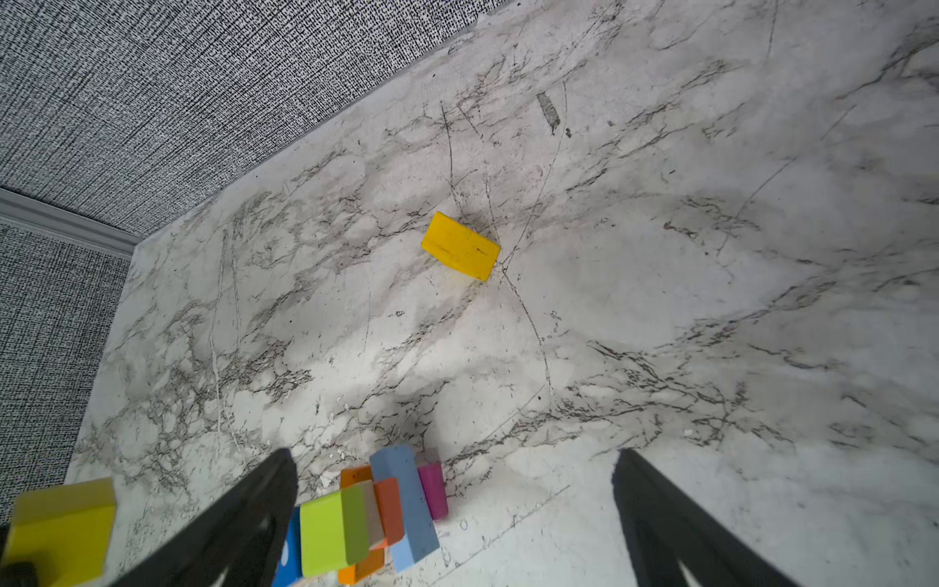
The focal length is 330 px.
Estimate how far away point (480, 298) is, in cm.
25.7
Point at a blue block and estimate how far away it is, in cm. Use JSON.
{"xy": [392, 461], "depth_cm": 20.9}
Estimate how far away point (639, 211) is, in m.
0.22
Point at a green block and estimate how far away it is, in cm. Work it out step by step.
Pixel: (334, 527)
Endpoints: (300, 534), (367, 528)
Size in the image = √((367 - 300)² + (534 - 528)²) = 67 px
Physical size ≈ 3.4 cm
Depth = focal length × physical size / size in the image = 330 × 3.4 / 67 = 16.7 cm
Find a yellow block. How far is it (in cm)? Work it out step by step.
Pixel: (461, 249)
Endpoints: (428, 230), (492, 266)
Size in the image = √((492 - 428)² + (266 - 230)²) = 73 px
Physical size ≈ 5.7 cm
Depth = focal length × physical size / size in the image = 330 × 5.7 / 73 = 25.8 cm
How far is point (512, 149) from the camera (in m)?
0.28
